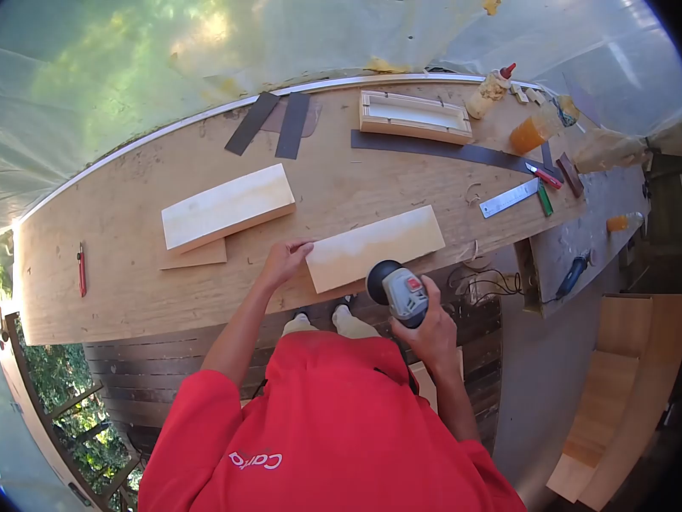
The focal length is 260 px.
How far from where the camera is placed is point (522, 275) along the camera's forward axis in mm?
982

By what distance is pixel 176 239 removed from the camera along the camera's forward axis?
48.6 centimetres

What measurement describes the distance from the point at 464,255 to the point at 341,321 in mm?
648

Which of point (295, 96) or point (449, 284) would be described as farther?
point (449, 284)

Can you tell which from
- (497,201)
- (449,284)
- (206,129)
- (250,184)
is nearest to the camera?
(250,184)

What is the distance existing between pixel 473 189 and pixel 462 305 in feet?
3.336

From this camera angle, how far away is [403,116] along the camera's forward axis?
0.568 meters

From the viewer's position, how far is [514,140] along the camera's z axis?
23.87 inches

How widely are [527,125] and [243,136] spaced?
31.00 inches

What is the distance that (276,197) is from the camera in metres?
0.513

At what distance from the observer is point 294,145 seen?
1.908 ft

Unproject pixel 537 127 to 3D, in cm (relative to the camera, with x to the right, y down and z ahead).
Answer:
(55.8, -34.6, 51.0)

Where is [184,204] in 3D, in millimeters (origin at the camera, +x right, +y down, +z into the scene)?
(-339, -110, 490)

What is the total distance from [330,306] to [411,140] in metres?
0.984

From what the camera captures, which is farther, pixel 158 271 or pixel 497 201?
pixel 497 201

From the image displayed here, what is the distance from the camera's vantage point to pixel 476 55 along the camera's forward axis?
0.525 meters

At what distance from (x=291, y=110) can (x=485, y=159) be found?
1.793ft

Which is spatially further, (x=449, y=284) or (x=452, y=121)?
(x=449, y=284)

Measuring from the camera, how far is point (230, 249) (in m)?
0.558

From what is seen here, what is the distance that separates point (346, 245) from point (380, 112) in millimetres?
336

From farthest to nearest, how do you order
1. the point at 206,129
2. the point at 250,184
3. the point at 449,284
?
the point at 449,284, the point at 206,129, the point at 250,184

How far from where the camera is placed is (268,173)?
51.3 cm

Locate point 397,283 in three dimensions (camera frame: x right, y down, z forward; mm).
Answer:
(93, 46, 421)
